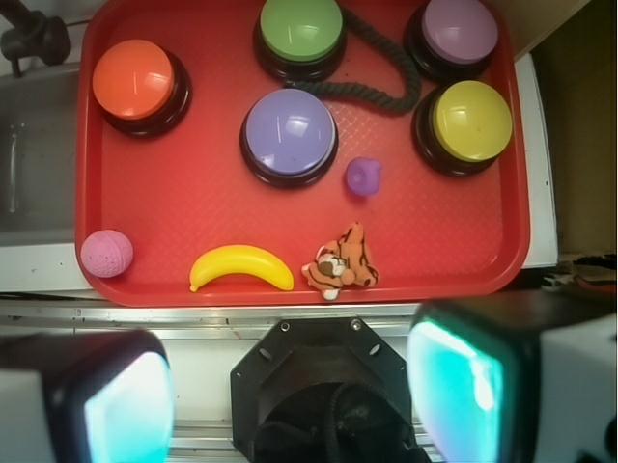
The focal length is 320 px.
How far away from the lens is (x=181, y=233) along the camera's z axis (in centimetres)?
28.4

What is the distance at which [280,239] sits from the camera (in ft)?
0.938

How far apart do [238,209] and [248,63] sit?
5.45 inches

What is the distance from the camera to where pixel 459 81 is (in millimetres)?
285

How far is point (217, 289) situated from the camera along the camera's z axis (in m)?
0.273

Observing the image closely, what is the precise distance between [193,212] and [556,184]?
13.76 inches

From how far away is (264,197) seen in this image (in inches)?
11.30

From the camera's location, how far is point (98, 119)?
0.283m

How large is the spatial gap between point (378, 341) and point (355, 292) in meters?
0.046

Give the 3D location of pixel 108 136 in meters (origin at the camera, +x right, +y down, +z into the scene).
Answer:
(-0.171, -0.093, 0.287)

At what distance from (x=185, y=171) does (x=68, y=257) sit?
0.137m

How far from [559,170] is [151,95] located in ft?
1.260

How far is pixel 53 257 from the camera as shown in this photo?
11.20 inches

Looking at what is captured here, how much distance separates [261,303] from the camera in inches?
10.79

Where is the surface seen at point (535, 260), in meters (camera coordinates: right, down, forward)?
(0.231, 0.024, 0.290)

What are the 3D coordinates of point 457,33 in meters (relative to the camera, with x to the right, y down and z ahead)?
(0.144, -0.179, 0.264)

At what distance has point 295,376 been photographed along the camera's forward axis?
0.224m

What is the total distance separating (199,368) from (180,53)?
292 millimetres
